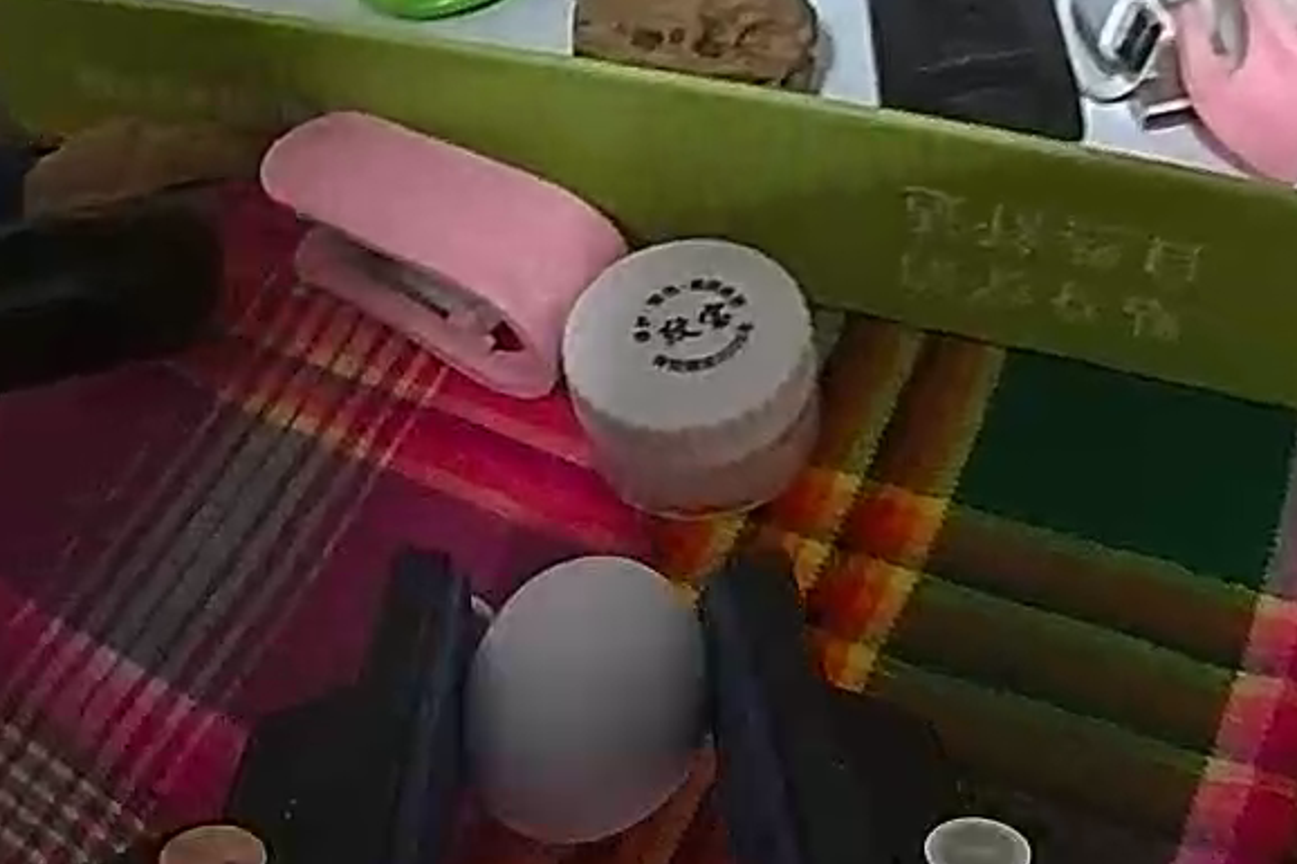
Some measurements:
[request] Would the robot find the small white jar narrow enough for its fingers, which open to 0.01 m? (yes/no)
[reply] no
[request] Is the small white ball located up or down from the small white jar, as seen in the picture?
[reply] down
